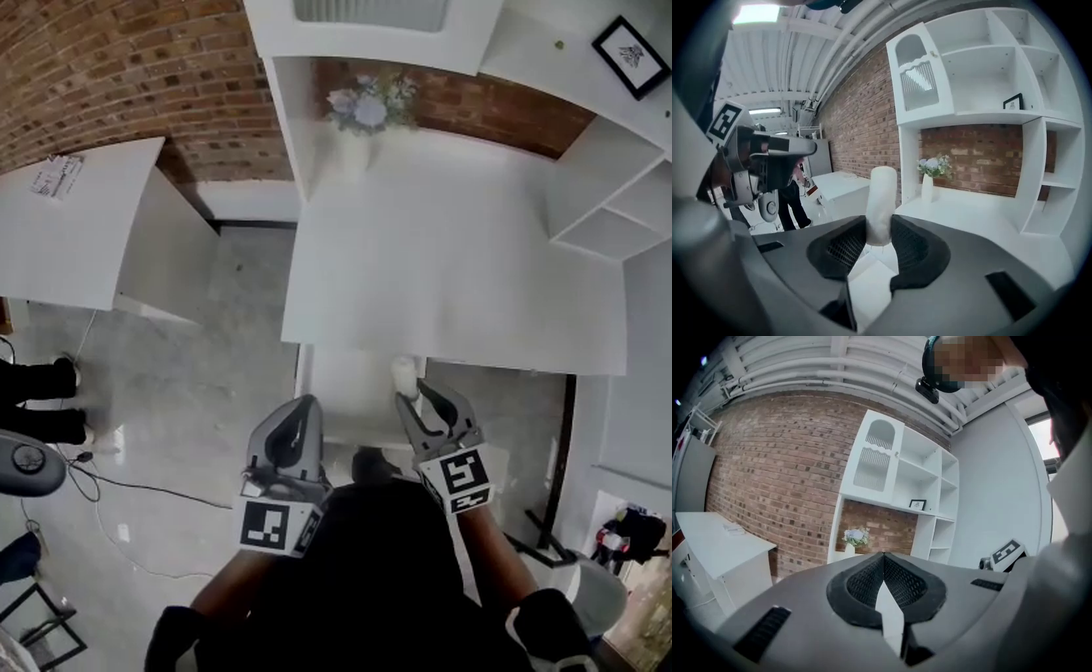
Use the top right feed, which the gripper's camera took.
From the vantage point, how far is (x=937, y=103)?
1.162 feet

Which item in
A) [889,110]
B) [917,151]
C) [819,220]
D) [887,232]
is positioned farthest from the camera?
[819,220]

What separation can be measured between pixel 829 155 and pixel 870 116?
1.57 metres

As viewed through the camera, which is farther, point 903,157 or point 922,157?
point 922,157

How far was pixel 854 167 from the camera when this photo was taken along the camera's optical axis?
1.59 m

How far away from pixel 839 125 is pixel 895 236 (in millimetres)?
1998

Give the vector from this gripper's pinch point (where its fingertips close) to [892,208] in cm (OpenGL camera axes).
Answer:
(2.1, 0.4, -0.2)

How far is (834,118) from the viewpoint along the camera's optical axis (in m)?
1.83

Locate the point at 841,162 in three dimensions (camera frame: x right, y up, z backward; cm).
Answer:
(-80.4, 5.2, -193.0)

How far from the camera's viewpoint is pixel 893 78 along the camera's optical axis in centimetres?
46.6

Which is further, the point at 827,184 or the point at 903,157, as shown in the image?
the point at 827,184

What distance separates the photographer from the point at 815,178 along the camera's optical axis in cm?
156.7

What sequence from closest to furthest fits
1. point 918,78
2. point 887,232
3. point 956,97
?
point 887,232
point 956,97
point 918,78

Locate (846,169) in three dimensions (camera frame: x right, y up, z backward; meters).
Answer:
(-0.649, -0.076, -1.812)

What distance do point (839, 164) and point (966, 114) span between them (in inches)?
84.28

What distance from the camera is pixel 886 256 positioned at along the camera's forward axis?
28.4cm

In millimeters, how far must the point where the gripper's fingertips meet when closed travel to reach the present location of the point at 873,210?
3

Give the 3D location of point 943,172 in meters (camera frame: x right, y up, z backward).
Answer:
(0.353, -0.037, -0.494)

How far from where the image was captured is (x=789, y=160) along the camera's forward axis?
0.13m

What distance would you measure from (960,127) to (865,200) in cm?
111.1

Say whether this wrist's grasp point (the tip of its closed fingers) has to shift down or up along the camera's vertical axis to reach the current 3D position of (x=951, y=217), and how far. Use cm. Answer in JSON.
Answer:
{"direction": "down", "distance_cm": 22.6}

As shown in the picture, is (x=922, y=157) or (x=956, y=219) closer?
(x=956, y=219)

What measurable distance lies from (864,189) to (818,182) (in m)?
0.79

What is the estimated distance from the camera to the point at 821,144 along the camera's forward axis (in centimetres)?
200.4

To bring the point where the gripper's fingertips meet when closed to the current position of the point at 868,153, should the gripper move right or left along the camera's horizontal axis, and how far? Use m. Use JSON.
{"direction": "left", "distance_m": 0.147}

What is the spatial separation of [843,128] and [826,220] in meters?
1.65

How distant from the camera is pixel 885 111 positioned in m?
0.95
